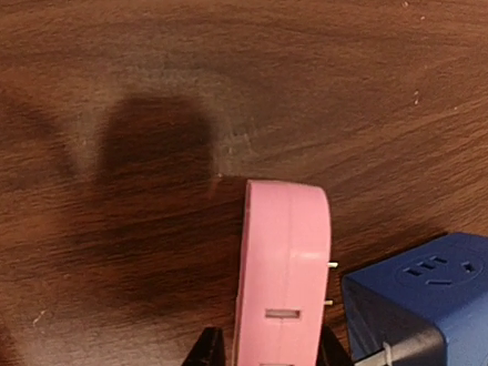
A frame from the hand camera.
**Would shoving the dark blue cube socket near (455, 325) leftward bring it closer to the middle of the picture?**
yes

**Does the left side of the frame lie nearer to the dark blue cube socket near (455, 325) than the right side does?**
no

